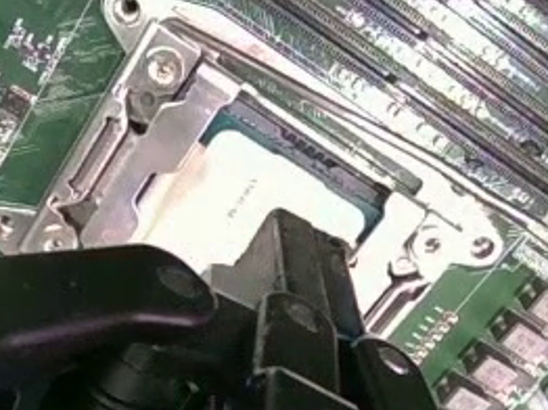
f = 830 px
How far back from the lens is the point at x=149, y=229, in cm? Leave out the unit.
18.3
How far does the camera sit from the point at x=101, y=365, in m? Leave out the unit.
0.101
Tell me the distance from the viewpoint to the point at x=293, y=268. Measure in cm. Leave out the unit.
13.9
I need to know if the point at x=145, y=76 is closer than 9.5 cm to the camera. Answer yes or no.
no
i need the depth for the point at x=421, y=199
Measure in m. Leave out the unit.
0.188
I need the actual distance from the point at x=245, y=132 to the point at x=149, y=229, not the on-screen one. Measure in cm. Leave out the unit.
3.0
